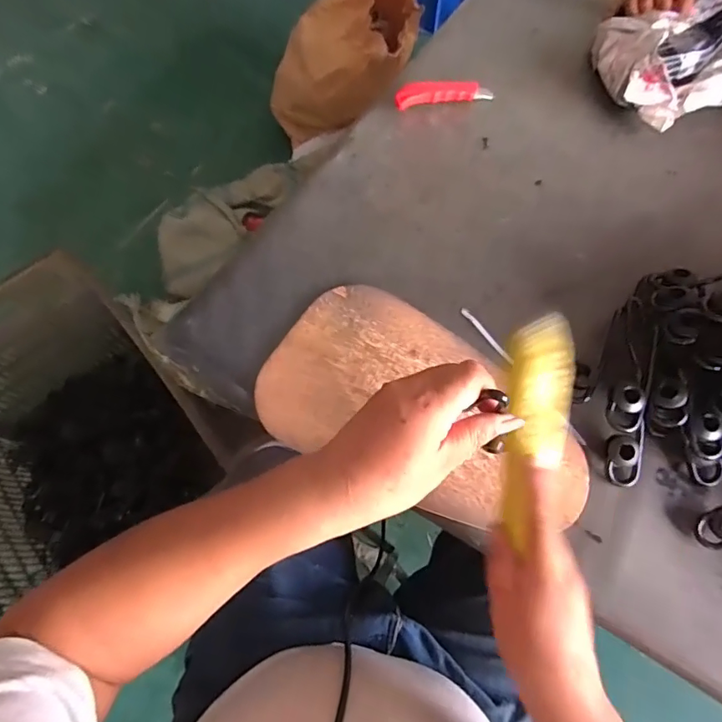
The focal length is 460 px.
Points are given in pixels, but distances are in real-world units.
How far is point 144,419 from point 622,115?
1050mm

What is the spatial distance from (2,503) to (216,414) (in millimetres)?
595

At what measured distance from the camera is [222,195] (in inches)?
49.06

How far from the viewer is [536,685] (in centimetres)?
31.3

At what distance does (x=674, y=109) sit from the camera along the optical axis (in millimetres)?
634

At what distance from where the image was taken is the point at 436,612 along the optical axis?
1.801ft

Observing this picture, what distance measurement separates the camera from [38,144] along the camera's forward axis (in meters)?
1.843

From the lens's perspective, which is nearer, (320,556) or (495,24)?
(320,556)

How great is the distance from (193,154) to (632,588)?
1.680 meters

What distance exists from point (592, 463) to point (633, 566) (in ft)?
0.330

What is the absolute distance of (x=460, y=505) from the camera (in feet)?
1.521

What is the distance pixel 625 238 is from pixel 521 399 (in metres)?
0.323

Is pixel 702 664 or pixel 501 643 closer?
pixel 501 643

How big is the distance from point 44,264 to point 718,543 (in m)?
1.223

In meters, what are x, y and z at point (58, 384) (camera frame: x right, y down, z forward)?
(-0.785, 0.062, 1.206)

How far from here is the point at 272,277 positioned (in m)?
0.558

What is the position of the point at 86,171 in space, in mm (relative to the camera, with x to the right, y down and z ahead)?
(-1073, -740, 1815)

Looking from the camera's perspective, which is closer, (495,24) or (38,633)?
(38,633)

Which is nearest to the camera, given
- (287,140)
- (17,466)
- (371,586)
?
(371,586)

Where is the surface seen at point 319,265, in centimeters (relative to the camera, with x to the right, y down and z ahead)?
(-5.1, -11.7, 57.0)

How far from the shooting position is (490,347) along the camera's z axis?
53.2 cm

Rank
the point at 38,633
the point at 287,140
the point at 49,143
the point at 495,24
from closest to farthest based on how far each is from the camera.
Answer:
the point at 38,633
the point at 495,24
the point at 287,140
the point at 49,143

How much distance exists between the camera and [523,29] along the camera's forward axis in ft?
2.541
